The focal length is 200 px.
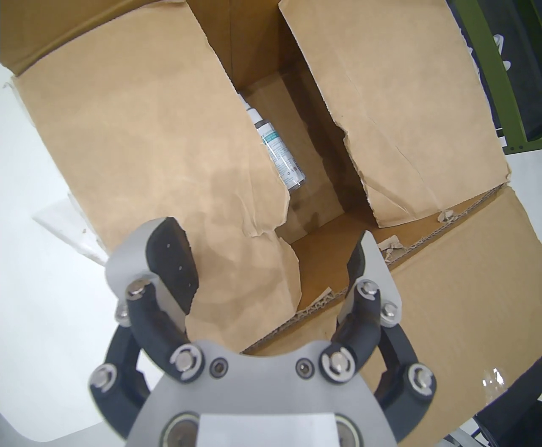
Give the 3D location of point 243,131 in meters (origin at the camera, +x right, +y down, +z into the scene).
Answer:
(-0.013, -0.060, 0.130)

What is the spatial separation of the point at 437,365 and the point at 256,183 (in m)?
0.19

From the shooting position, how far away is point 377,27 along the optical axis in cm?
15.1

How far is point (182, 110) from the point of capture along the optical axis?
0.12m

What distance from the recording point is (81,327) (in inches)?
10.85

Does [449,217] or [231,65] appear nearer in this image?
[449,217]

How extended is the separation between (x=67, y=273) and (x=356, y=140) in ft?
1.29

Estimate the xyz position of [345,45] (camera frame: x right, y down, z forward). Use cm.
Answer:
(6.8, -15.0, 15.9)

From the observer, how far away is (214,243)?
0.435 ft

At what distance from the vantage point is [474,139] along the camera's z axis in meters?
0.16

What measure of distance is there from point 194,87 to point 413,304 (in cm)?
21.3

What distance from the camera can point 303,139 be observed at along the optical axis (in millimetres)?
284

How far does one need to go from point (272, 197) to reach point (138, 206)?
86 mm

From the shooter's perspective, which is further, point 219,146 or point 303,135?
point 303,135

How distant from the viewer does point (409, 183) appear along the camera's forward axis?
0.577 feet

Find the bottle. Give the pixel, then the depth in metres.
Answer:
[277,147], 0.252 metres

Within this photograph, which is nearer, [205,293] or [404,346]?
[404,346]

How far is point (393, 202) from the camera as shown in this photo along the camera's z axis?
185 mm

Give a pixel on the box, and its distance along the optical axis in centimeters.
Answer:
(148, 127), 12.2 centimeters
